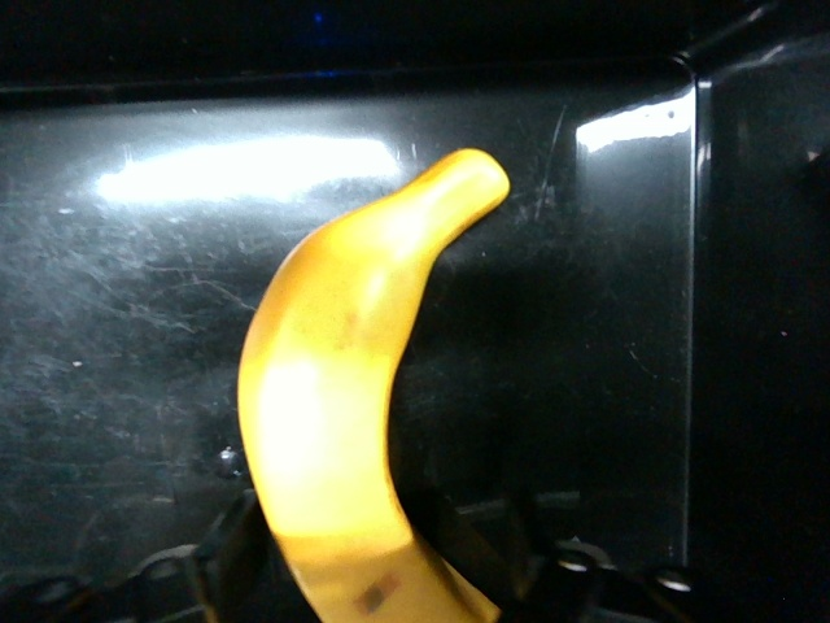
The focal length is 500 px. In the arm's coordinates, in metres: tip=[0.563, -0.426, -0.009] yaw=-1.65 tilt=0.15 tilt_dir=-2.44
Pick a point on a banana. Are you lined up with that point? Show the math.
Banana: at (350, 377)
Going straight down, the gripper lands at: (387, 507)
Offset right in the picture ≈ -0.008 m
Offset up in the picture ≈ 0.057 m
Picture right, in the arm's axes = (cos(yaw), sin(yaw)) = (cos(-1.65), sin(-1.65)) = (-0.079, -0.997)
Picture up, in the arm's axes = (-sin(yaw), cos(yaw)) = (0.997, -0.079)
Move = offset right × picture right + offset up × picture up = -0.008 × (-0.079, -0.997) + 0.057 × (0.997, -0.079) = (0.057, 0.003) m
New position = tip + move = (0.563, -0.426) + (0.057, 0.003) = (0.620, -0.423) m
Distance to move = √(0.057² + 0.003²) = 0.057 m
Lined up (within 0.02 m)? 0.057 ≥ 0.02, so no
